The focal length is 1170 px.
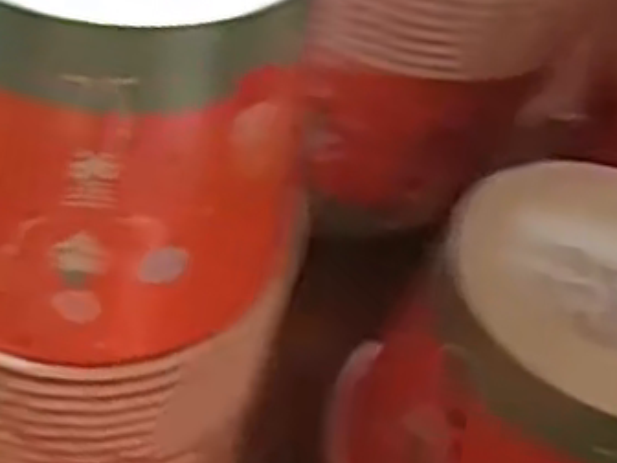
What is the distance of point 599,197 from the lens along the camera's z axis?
51.1 centimetres

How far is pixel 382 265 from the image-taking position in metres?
0.629

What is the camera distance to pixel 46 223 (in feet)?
1.117

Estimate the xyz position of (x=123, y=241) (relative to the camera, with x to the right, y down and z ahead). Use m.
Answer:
(-0.056, 0.003, 0.352)

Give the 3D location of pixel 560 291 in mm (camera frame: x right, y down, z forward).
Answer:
(96, 23, 481)

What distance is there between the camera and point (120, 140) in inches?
12.71

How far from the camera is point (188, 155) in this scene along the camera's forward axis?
0.344 m

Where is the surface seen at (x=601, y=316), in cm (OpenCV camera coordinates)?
(10.9, 3.2, 47.5)

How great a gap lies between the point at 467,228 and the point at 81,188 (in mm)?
202

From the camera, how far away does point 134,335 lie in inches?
15.40

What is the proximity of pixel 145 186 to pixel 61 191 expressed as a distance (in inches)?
0.99

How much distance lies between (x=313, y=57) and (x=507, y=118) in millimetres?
164

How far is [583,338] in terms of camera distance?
466 mm

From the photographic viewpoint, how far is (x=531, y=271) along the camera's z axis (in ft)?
1.587

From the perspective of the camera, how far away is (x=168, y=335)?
0.403 metres

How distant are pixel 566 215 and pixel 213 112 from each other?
21.3 cm
